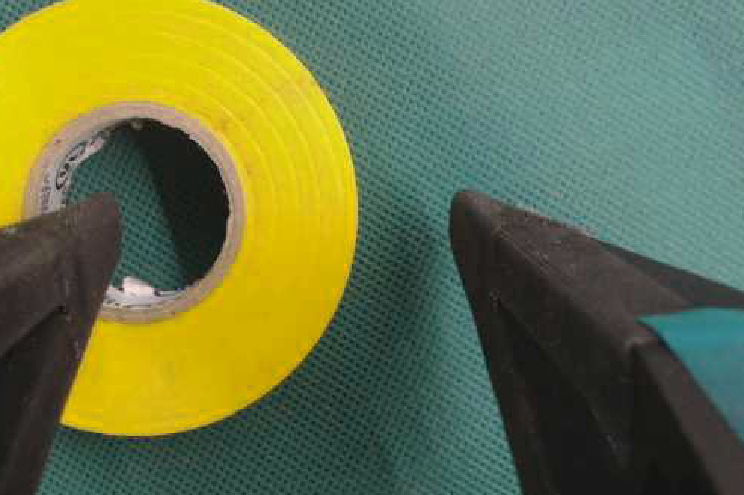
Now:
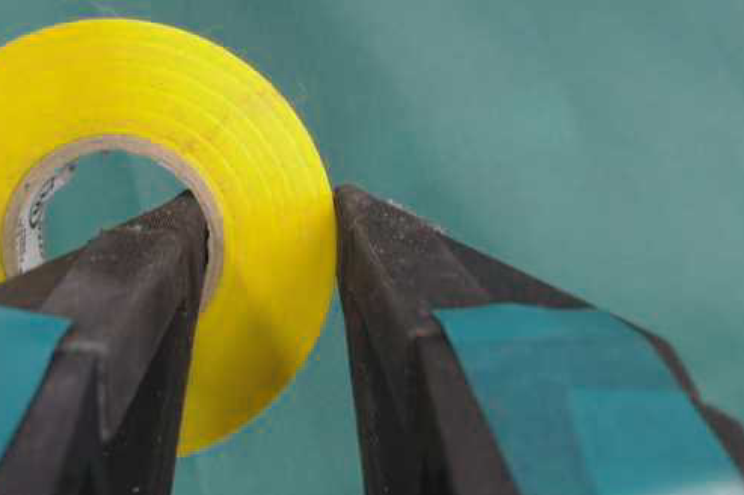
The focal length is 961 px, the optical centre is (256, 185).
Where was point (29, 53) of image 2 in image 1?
moved
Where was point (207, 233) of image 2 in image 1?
moved
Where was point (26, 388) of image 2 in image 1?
on the gripper
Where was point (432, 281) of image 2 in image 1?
on the gripper
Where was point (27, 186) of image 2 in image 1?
moved
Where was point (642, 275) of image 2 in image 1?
out of view
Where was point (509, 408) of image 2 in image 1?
on the gripper
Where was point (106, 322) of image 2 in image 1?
on the gripper
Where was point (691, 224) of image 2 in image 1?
out of view
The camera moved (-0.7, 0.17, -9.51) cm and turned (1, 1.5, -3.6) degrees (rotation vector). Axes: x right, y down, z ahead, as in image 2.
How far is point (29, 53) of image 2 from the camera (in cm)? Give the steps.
Same point in image 1: it moved, so can't triangulate
Depth ≈ 14.0 cm
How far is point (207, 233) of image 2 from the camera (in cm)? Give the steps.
Same point in image 1: it moved, so can't triangulate
Depth ≈ 14.5 cm
